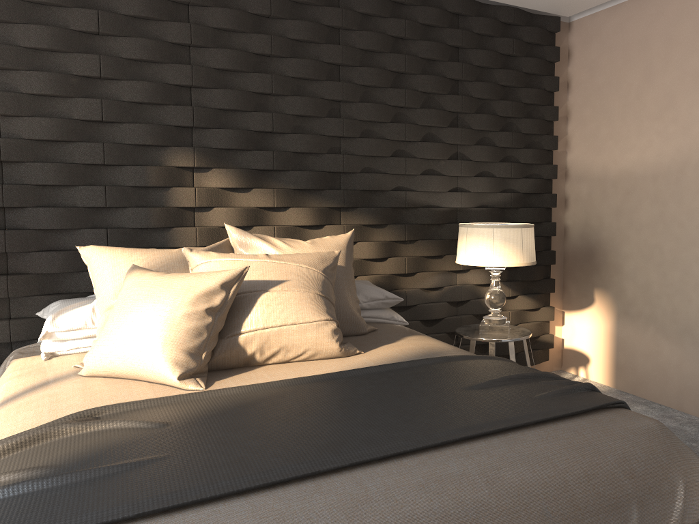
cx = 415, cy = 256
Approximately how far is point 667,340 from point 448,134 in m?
1.83

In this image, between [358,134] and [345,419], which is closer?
[345,419]

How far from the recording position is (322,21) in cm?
328

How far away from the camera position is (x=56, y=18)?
2.69 meters

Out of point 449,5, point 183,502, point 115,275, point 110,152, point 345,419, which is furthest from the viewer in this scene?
point 449,5

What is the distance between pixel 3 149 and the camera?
8.52 ft

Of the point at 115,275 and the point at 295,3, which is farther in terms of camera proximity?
the point at 295,3

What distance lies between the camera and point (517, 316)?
4098 millimetres

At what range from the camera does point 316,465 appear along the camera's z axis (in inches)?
54.0

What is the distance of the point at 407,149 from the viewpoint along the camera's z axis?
362 cm

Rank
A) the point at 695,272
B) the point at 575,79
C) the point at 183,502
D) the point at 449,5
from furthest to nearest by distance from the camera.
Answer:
the point at 575,79, the point at 449,5, the point at 695,272, the point at 183,502

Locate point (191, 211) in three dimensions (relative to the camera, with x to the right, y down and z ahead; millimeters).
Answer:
(-1133, -224, 3038)

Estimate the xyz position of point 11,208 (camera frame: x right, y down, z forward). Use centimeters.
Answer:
(-179, -21, 266)

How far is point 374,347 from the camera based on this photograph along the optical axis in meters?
2.48

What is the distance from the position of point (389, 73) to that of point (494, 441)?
8.19 ft

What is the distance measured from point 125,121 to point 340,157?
1.09m

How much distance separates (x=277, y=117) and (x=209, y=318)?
1.49 meters

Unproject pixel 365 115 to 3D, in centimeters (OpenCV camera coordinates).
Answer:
(-28, -80, 343)

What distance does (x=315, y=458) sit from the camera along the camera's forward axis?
1395mm

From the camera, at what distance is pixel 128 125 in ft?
9.33

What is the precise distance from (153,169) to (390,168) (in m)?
1.29

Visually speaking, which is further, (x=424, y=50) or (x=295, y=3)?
(x=424, y=50)

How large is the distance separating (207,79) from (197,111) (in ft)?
0.56
